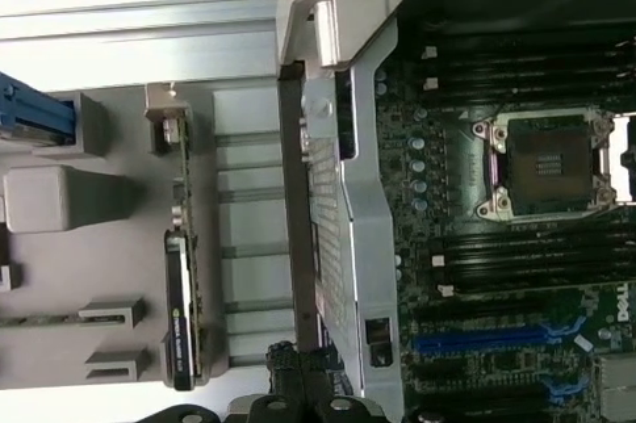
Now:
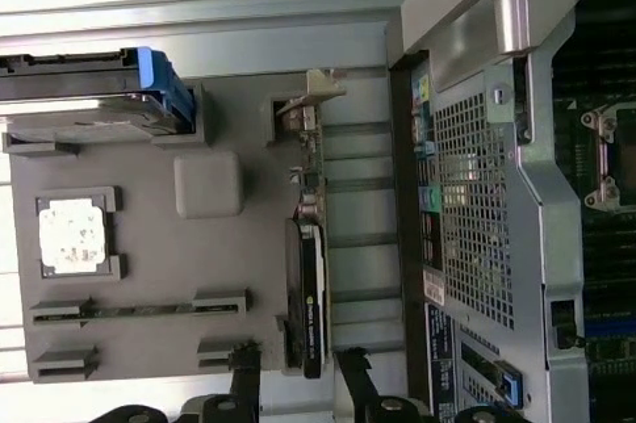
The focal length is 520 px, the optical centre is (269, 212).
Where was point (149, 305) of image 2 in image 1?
[43, 315]
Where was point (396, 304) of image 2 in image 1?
[291, 314]
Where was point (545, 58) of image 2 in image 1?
[367, 72]
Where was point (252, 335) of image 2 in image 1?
[147, 345]
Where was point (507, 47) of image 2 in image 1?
[324, 62]
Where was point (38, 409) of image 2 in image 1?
out of view
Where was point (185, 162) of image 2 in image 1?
[11, 177]
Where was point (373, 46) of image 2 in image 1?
[267, 56]
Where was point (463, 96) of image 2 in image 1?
[320, 108]
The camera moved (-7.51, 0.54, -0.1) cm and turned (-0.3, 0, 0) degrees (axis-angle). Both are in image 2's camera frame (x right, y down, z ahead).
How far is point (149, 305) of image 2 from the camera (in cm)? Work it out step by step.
Same point in image 1: (43, 315)
Lens distortion: small
Without the rotation = (43, 315) rotated by (0.3, 0, 0) degrees = (43, 312)
Parallax in x = 43 − 149 = -106 px
Pixels from centre = 43 − 269 = -226 px
Depth = (focal length × move right − pixels from centre × move ahead) / parallax = (520 × (-7.51) − (-226) × (-0.1)) / (-106) = (-3905.2 − 22.6) / (-106) = -3927.8 / (-106) = 37.1 cm
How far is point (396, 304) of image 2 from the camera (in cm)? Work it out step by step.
Same point in image 1: (291, 314)
Lens distortion: small
Without the rotation = (291, 314) rotated by (0.3, 0, 0) degrees = (291, 311)
Parallax in x = 291 − 396 = -105 px
Pixels from centre = 291 − 269 = 22 px
Depth = (focal length × move right − pixels from centre × move ahead) / parallax = (520 × (-7.51) − 22 × (-0.1)) / (-105) = (-3905.2 − (-2.2)) / (-105) = -3903 / (-105) = 37.2 cm
